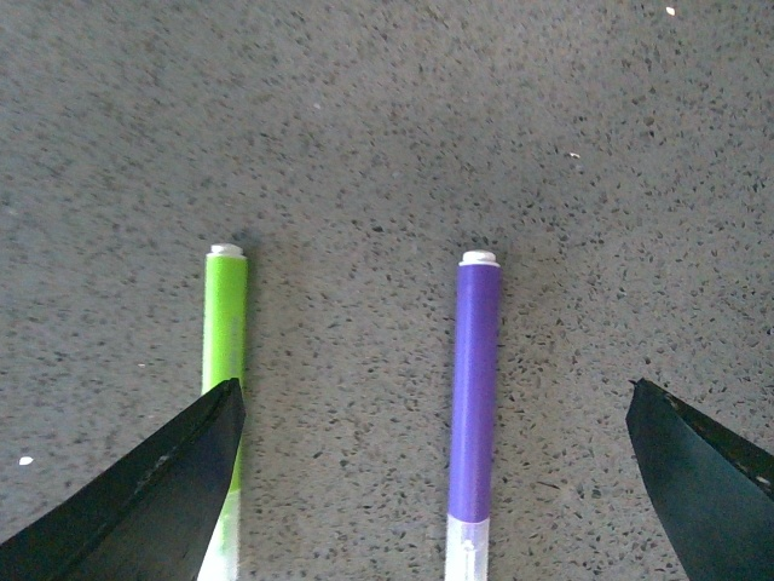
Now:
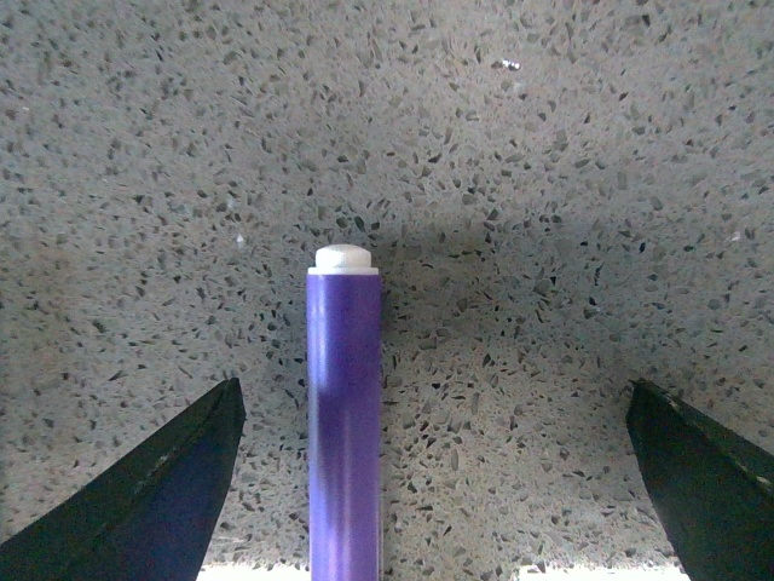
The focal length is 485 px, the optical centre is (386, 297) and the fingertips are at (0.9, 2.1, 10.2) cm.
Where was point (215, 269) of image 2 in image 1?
[398, 264]
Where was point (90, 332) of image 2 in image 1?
[318, 298]
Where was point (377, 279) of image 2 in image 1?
[499, 270]
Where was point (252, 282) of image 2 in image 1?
[420, 272]
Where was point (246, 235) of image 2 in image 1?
[418, 245]
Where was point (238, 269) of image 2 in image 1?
[412, 264]
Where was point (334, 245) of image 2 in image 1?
[473, 250]
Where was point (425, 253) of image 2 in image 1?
[523, 259]
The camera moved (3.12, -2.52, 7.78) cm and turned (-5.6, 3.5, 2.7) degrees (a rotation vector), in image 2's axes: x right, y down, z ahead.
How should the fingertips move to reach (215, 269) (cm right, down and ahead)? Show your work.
In image 1: (398, 264)
Lens distortion: small
Without the rotation = (398, 264) rotated by (5.6, -3.5, -2.7) degrees = (366, 216)
Shift in x = 366 - 215 = 151 px
Pixels from centre = 366 - 386 = -20 px
Depth = (focal length × move right - pixels from centre × move ahead) / shift = (485 × 3.12 - (-20) × 7.78) / 151 = (1513.2 - (-155.6)) / 151 = 1668.8 / 151 = 11.1 cm
Right of the camera = (x - centre x) × depth / focal length = (215 - 386) × 11.1 / 485 = -3.9 cm
Down from the camera = (y - centre y) × depth / focal length = (269 - 297) × 11.1 / 485 = -0.6 cm
From the fingertips = (right, down, depth) - fingertips = (-3.9, -0.6, 11.1) - (0.9, 2.1, 10.2) = (-4.8, -2.7, 0.9) cm
Between the fingers? no
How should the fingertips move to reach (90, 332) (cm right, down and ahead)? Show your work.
In image 1: (318, 298)
Lens distortion: small
Without the rotation = (318, 298) rotated by (5.6, -3.5, -2.7) degrees = (286, 254)
Shift in x = 286 - 90 = 196 px
Pixels from centre = 286 - 386 = -100 px
Depth = (focal length × move right - pixels from centre × move ahead) / shift = (485 × 3.12 - (-100) × 7.78) / 196 = (1513.2 - (-778)) / 196 = 2291.2 / 196 = 11.7 cm
Right of the camera ≈ -7.3 cm
Down from the camera ≈ 0.8 cm
From the fingertips = (right, down, depth) - fingertips = (-7.3, 0.8, 11.7) - (0.9, 2.1, 10.2) = (-8.2, -1.3, 1.5) cm
Between the fingers? no
